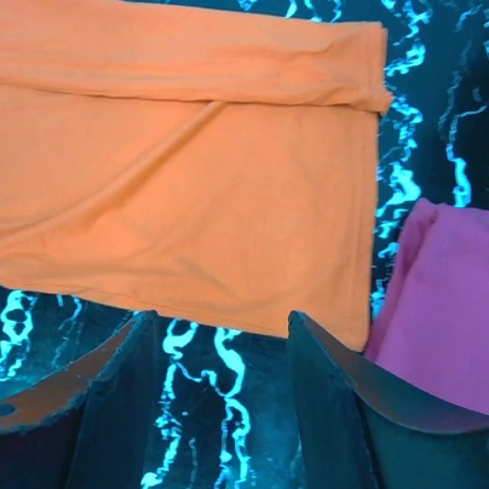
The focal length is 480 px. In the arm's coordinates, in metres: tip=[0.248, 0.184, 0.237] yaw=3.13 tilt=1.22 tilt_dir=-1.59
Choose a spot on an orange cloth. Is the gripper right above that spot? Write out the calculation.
Orange cloth: pixel (170, 160)
Where the gripper would land: (221, 389)
Error right in the picture: about -0.043 m
Error up in the picture: about 0.195 m
Picture right, in the arm's axes = (cos(yaw), sin(yaw)) = (cos(3.13), sin(3.13)) = (-1.000, 0.012)
Picture up, in the arm's axes = (-sin(yaw), cos(yaw)) = (-0.012, -1.000)
Move = error right * picture right + error up * picture up = -0.043 * (-1.000, 0.012) + 0.195 * (-0.012, -1.000) = (0.041, -0.196) m
Goal = tip + move = (0.248, 0.184) + (0.041, -0.196) = (0.289, -0.012) m
Distance to move = sqrt(0.041^2 + (-0.196)^2) = 0.200 m
Lined up (within 0.02 m)? 0.200 >= 0.02, so no
